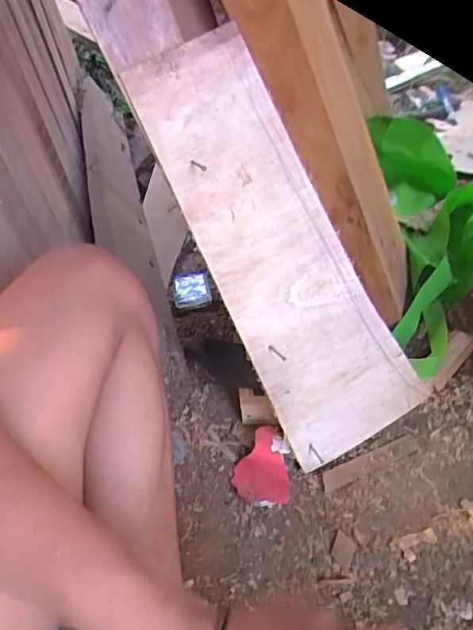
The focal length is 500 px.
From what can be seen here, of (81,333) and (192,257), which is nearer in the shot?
(81,333)

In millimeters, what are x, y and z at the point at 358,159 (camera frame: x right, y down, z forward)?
(147, -188, 606)

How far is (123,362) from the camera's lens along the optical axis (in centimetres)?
40.9

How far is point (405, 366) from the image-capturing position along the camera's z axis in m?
0.61

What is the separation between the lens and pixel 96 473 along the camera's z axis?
0.39m

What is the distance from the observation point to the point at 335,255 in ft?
1.65

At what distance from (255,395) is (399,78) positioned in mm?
1893

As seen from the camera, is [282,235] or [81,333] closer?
[81,333]

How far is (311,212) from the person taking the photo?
0.49m

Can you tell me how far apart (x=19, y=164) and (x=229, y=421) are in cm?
47.4

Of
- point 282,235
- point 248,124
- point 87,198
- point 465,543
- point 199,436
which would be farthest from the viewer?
point 87,198

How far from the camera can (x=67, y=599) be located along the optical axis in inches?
10.13

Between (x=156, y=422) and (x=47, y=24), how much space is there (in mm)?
1036

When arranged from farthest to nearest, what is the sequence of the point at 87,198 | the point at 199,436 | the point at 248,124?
the point at 87,198 → the point at 199,436 → the point at 248,124

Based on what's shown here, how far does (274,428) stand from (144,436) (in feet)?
0.90

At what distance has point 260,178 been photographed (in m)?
0.45

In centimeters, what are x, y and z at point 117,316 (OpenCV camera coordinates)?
(-9.7, 0.2, 41.0)

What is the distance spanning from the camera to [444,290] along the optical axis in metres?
0.78

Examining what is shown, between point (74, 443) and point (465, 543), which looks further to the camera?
point (465, 543)

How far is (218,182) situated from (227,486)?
37.4 cm

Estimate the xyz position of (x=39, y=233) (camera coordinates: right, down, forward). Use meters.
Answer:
(-0.284, -0.117, 0.724)

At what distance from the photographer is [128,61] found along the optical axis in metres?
0.38

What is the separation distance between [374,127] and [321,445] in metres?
0.69
